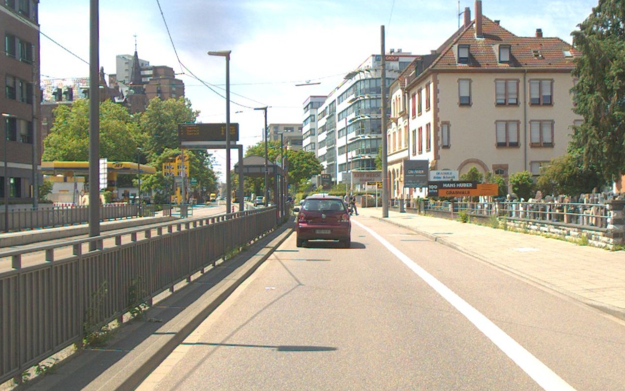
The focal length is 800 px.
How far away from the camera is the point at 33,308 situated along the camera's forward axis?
6.27 metres

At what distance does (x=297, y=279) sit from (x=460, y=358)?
690 centimetres

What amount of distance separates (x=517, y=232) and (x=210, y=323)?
20137 millimetres

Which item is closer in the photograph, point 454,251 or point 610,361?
point 610,361

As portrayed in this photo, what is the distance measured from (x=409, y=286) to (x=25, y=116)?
180 ft

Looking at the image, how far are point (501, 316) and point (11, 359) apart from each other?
6.02m

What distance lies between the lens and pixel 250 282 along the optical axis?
1353 centimetres

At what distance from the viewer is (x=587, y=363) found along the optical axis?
23.2 feet

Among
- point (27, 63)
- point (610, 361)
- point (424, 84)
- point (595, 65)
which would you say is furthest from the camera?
point (424, 84)

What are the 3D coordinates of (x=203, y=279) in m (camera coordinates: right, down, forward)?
(-1.78, 1.31, 13.19)

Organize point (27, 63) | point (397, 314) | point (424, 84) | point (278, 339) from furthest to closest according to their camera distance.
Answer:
point (424, 84) > point (27, 63) > point (397, 314) > point (278, 339)

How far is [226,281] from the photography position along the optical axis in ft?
42.0

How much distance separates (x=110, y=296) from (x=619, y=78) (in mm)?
22329

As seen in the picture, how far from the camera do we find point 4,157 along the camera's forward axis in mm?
57904

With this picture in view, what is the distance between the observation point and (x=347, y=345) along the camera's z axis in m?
7.87

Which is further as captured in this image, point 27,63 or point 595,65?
point 27,63

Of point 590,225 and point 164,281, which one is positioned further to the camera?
point 590,225

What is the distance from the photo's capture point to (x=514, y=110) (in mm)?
67075

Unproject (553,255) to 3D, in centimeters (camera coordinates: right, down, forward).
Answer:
(567, 135, 1865)

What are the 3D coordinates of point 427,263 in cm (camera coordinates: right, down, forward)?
(254, 144, 1763)

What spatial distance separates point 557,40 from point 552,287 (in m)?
61.4

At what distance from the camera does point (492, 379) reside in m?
6.45

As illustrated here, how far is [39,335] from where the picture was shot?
6.35 meters
